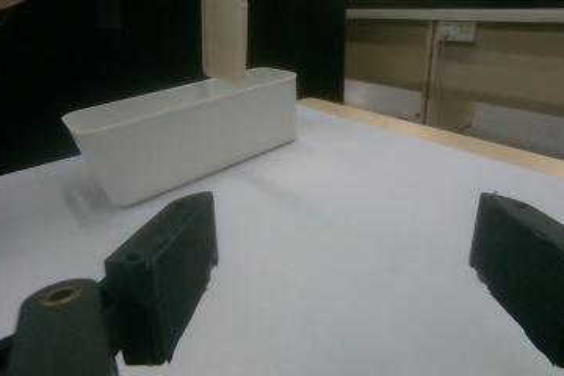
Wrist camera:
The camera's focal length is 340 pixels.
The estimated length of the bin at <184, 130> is 0.260 m.
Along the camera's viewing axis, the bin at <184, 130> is 0.383 m out.
